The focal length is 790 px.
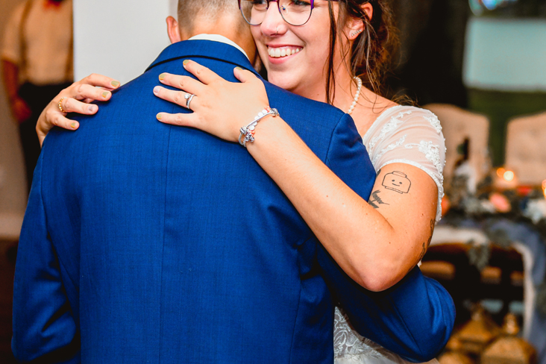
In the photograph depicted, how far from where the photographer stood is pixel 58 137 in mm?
1243

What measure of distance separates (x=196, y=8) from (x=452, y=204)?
260 cm

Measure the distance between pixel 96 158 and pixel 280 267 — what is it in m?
0.31

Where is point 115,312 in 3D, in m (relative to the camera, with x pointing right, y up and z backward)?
(-0.23, -0.19, -1.16)

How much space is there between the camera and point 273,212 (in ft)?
3.72

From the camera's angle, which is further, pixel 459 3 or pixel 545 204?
pixel 459 3

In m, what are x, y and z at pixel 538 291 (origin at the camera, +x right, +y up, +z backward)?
(1.17, -0.48, -3.47)

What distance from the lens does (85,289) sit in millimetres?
1210

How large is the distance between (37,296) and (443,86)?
540cm

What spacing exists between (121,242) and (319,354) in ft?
1.14

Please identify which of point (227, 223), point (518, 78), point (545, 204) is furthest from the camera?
point (518, 78)

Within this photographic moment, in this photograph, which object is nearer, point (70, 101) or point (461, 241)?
point (70, 101)

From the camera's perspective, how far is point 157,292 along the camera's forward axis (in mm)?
1142

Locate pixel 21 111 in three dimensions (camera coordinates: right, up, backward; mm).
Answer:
(-1890, 531, -5999)

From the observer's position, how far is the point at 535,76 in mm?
6091

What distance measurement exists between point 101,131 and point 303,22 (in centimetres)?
43

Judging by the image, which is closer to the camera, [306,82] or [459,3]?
[306,82]

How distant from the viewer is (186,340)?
114 cm

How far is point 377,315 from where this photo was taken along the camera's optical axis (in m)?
1.29

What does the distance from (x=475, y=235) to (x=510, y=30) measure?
9.95 feet

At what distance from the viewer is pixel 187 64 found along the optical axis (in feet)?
3.92

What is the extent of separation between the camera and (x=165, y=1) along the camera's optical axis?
1764 millimetres

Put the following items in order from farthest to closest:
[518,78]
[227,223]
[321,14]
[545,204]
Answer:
[518,78] → [545,204] → [321,14] → [227,223]
